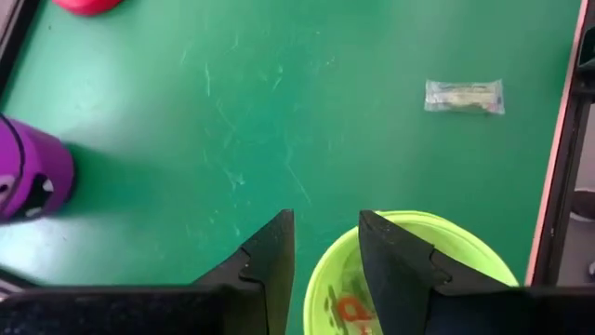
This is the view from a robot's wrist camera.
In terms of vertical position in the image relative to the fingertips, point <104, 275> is further down.
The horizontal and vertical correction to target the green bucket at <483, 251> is 11.3cm right and 6.4cm down.
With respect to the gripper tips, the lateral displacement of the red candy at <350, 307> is 3.8cm right.
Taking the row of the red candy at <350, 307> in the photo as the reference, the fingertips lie above it.
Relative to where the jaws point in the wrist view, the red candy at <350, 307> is 16.5cm down.
